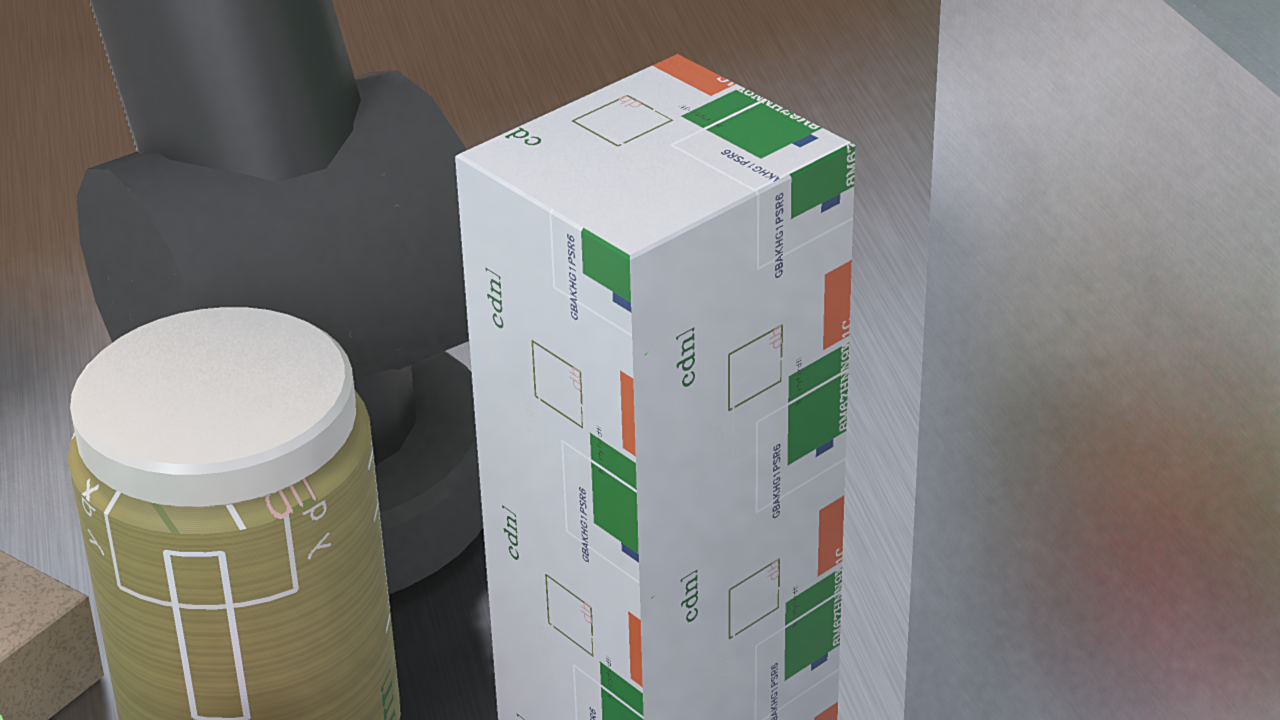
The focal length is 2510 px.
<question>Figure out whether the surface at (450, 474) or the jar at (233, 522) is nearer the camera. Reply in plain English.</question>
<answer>When the jar at (233, 522) and the surface at (450, 474) are compared by distance to the camera, the closer is the jar at (233, 522).</answer>
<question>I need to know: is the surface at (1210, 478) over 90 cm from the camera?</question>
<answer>no</answer>
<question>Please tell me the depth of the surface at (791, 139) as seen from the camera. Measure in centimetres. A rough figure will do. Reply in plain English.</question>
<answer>From the lens, the surface at (791, 139) is about 64 cm away.</answer>
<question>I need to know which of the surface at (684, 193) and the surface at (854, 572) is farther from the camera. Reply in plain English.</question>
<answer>Comparing how far the surface at (684, 193) and the surface at (854, 572) are from the camera, the farther is the surface at (854, 572).</answer>
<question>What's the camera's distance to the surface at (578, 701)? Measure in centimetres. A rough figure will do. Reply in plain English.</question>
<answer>In camera coordinates, the surface at (578, 701) has a depth of 71 cm.</answer>
